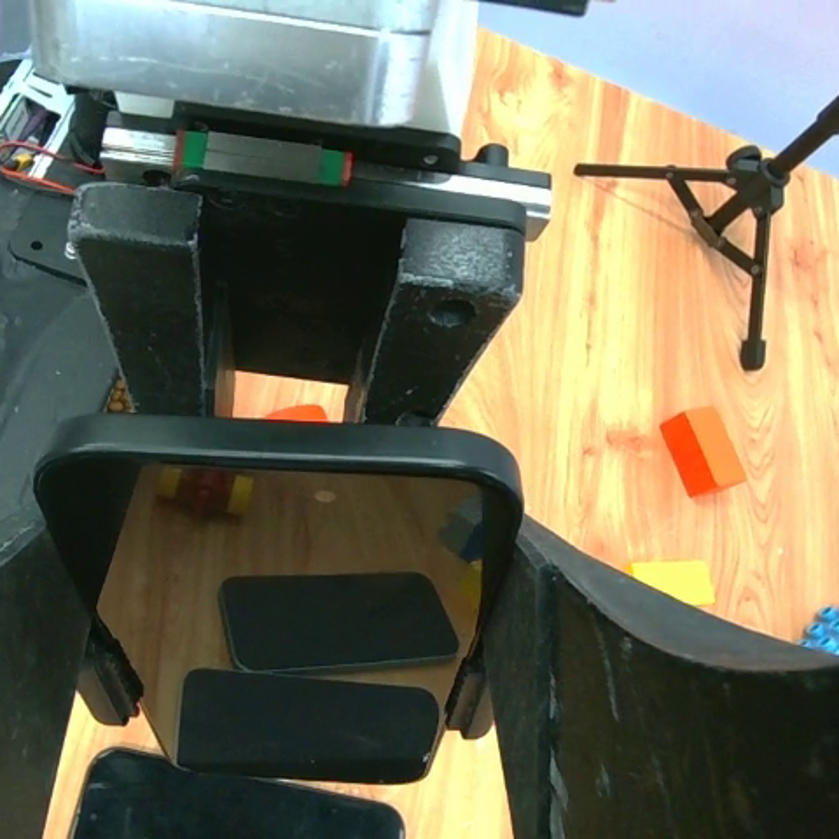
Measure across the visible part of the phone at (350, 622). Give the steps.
Actual span ~ 3.8 cm
Edge pixels: (225, 626), (448, 619)
Apparent span = sqrt((448 - 225)**2 + (626 - 619)**2) = 223 px
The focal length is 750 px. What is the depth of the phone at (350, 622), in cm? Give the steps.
Depth = focal length * actual span / apparent span = 750 * 3.8 / 223 = 12.8 cm
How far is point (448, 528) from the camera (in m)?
0.111
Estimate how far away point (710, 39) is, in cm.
60.7
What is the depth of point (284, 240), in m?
0.134
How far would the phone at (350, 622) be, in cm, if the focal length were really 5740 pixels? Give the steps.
Depth = focal length * actual span / apparent span = 5740 * 3.8 / 223 = 97.8 cm
